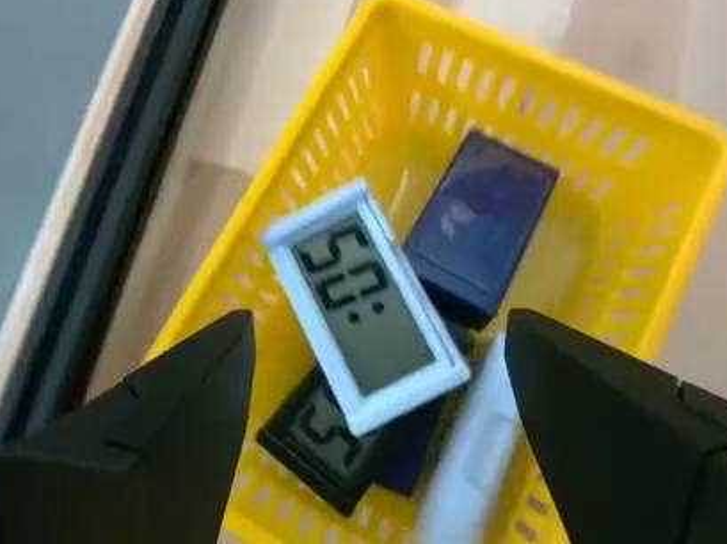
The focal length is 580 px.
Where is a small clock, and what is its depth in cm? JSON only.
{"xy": [391, 363], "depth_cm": 14.8}
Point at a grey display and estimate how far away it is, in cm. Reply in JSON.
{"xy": [359, 301], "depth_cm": 15.3}
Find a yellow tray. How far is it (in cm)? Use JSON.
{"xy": [427, 79], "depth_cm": 19.0}
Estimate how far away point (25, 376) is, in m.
0.19
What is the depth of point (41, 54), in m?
1.24
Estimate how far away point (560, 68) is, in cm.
16.1
